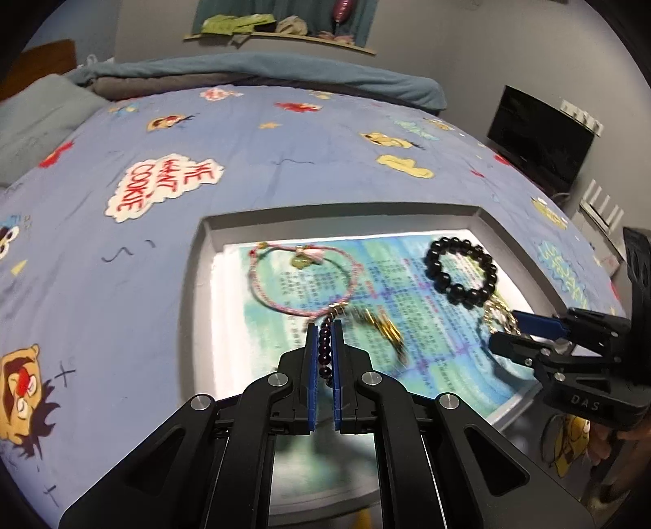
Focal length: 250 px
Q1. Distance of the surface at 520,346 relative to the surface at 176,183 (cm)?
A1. 36.4 cm

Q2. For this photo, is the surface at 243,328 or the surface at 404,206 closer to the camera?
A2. the surface at 243,328

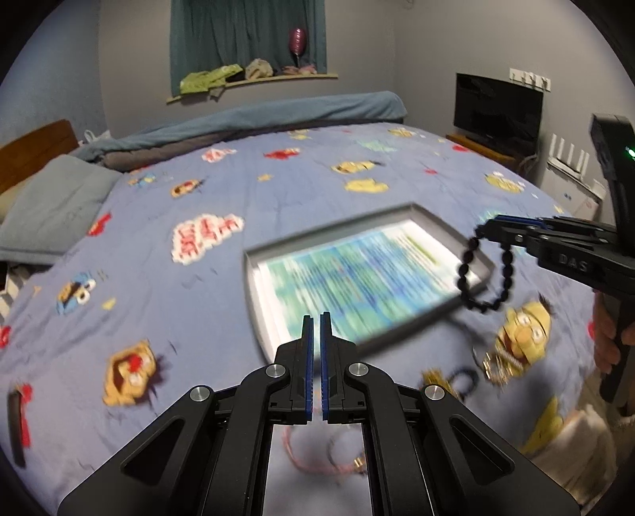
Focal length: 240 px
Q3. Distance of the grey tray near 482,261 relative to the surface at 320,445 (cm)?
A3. 29.4 cm

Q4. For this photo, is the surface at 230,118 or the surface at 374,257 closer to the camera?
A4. the surface at 374,257

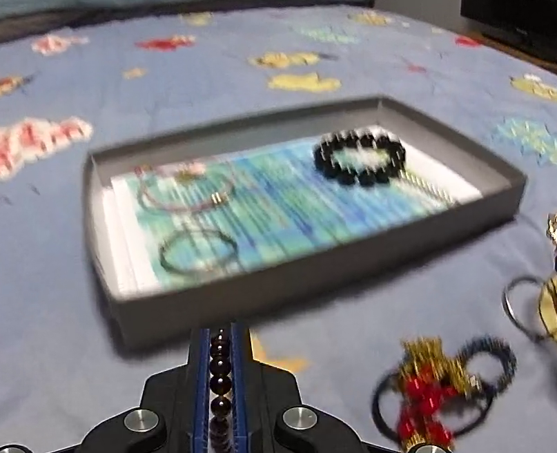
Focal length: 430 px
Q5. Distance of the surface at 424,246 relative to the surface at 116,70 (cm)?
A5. 58.7 cm

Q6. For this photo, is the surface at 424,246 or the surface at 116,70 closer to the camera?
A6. the surface at 424,246

